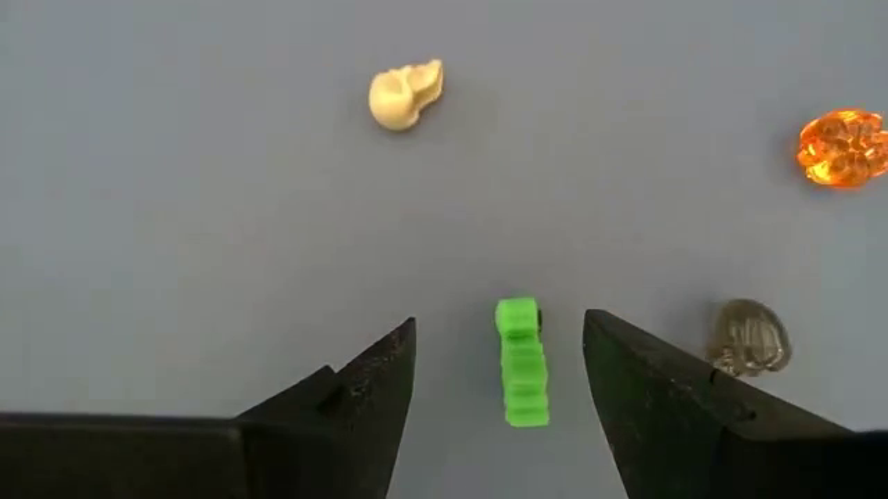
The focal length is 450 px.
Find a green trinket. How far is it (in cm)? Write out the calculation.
Position in the image: (521, 363)
Opposite edges: (515, 297), (530, 426)
Apparent size = sqrt((530 - 515)^2 + (426 - 297)^2) = 130 px
Real size: about 3.4 cm
Distance = focal length * real size / apparent size = 450 * 3.4 / 130 = 11.8 cm
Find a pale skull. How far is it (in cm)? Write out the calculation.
Position in the image: (403, 94)
Opposite edges: (369, 106), (443, 89)
Apparent size = sqrt((443 - 369)^2 + (106 - 89)^2) = 76 px
Real size: about 2.3 cm
Distance = focal length * real size / apparent size = 450 * 2.3 / 76 = 13.6 cm
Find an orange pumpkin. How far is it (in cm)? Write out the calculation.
Position in the image: (842, 146)
Opposite edges: (841, 110), (841, 187)
Apparent size = 187 - 110 = 77 px
Real size: about 2.3 cm
Distance = focal length * real size / apparent size = 450 * 2.3 / 77 = 13.4 cm
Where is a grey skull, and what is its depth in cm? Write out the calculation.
Position in the image: (749, 337)
Opposite edges: (748, 300), (748, 376)
Apparent size = 376 - 300 = 76 px
Real size: about 2.1 cm
Distance = focal length * real size / apparent size = 450 * 2.1 / 76 = 12.4 cm
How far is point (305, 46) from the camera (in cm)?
13.7
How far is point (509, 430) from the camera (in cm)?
13.0
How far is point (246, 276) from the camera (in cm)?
13.2
